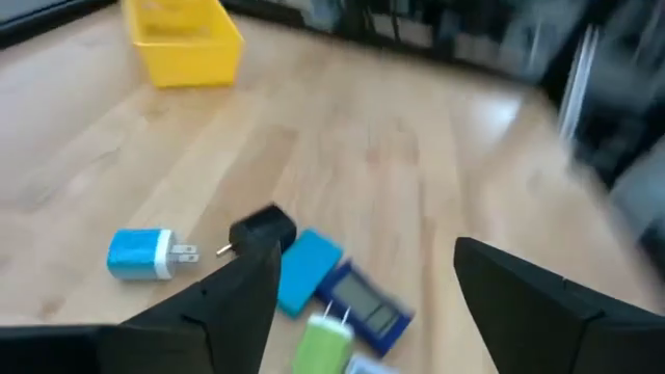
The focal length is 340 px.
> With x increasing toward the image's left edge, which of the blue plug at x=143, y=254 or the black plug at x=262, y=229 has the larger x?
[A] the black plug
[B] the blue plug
[B] the blue plug
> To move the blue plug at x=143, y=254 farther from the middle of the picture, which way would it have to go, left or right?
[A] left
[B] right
[A] left
